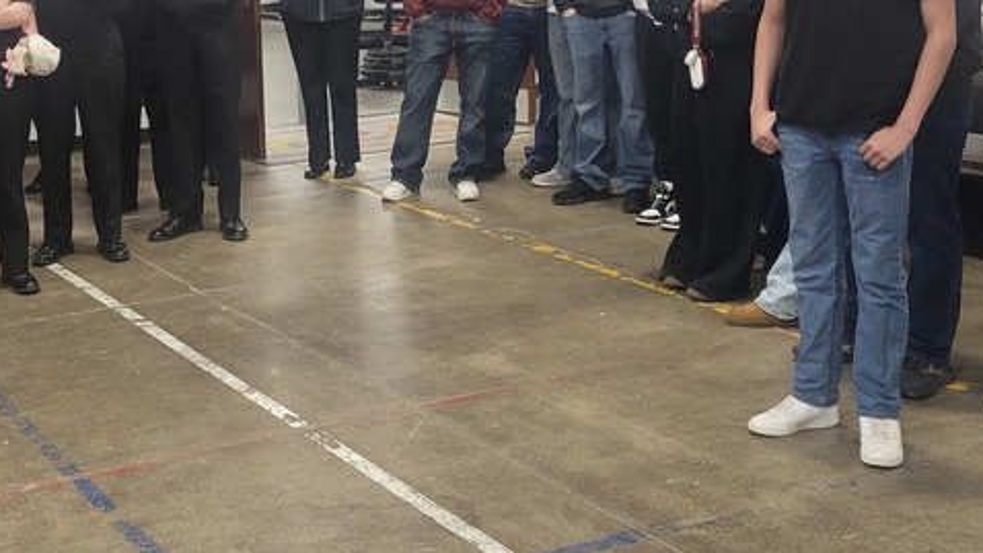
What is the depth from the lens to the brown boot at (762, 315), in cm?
532.2
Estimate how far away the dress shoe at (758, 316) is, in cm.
532.2
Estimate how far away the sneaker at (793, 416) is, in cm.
445.9
